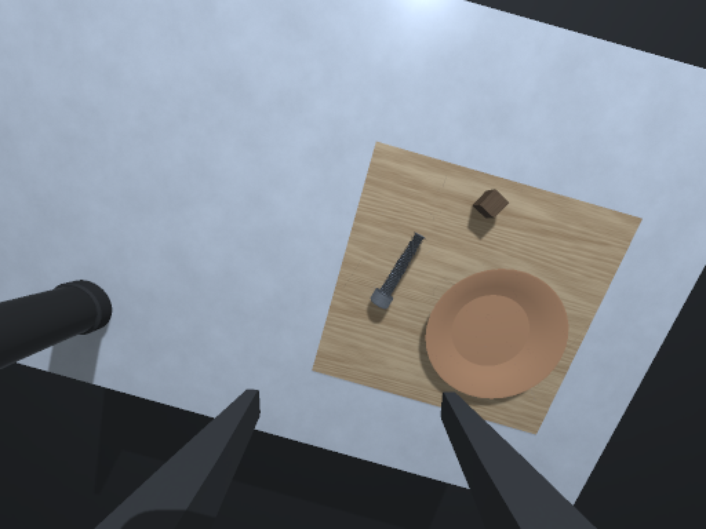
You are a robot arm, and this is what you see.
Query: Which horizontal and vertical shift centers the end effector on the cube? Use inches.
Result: Adjust 7.4in to the right and 3.0in up.
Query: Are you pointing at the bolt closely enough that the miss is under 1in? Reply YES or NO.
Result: NO
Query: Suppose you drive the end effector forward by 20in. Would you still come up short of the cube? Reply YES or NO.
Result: NO
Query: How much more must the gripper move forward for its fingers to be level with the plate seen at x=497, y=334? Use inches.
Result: Roughly 12.2in.
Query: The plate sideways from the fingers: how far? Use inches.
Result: 9.0in to the right, approximately.
